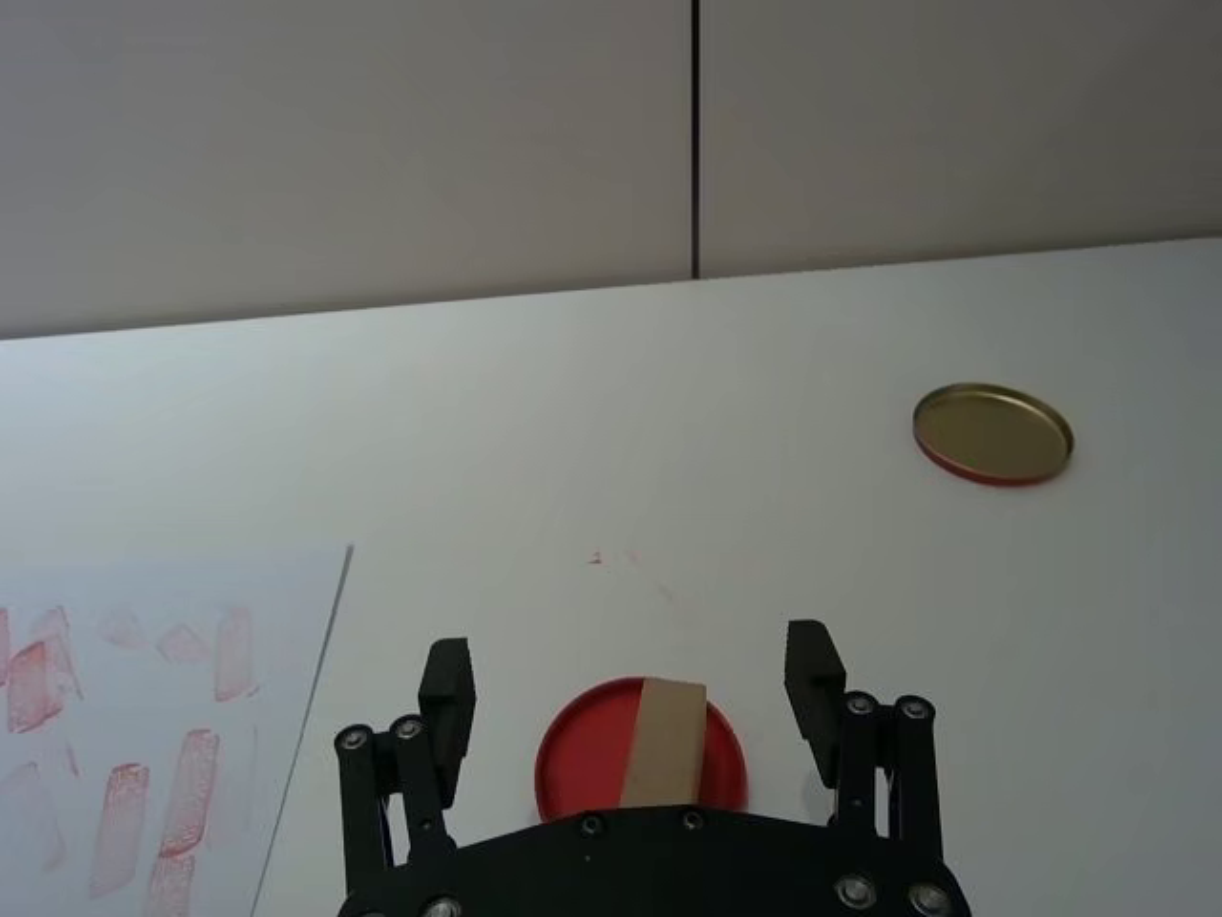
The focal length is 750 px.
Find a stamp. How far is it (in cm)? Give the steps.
Location: (667, 742)
Opposite edges: (634, 741), (702, 751)
Apparent size = √((702 − 634)² + (751 − 741)²) = 69 px
Actual size ≈ 1.8 cm
Distance from the camera = focal length × actual size / apparent size = 750 × 1.8 / 69 = 19.6 cm
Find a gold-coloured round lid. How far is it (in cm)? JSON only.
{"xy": [991, 432], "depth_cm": 33.3}
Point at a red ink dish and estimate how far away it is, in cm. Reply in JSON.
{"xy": [575, 763], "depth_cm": 23.7}
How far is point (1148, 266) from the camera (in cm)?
42.2
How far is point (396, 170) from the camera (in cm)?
40.5
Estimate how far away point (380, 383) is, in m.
0.39
